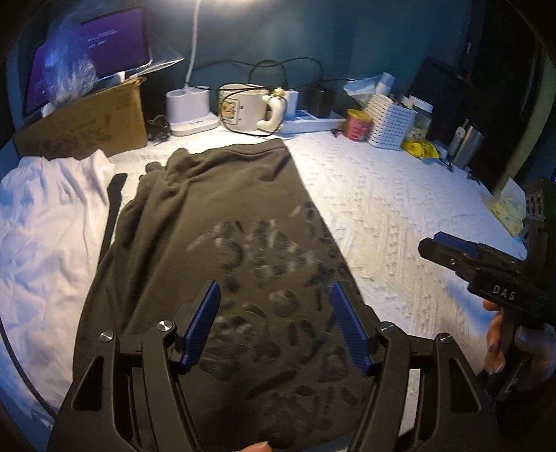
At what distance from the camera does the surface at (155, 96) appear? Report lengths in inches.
about 12.8 inches
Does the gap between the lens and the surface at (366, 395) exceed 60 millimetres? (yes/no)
yes
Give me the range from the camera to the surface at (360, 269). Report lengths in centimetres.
about 21.5 centimetres
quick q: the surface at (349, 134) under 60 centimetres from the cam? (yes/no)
yes
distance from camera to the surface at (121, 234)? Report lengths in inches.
about 6.4 inches
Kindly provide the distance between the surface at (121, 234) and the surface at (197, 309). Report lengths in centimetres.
about 14.0 centimetres
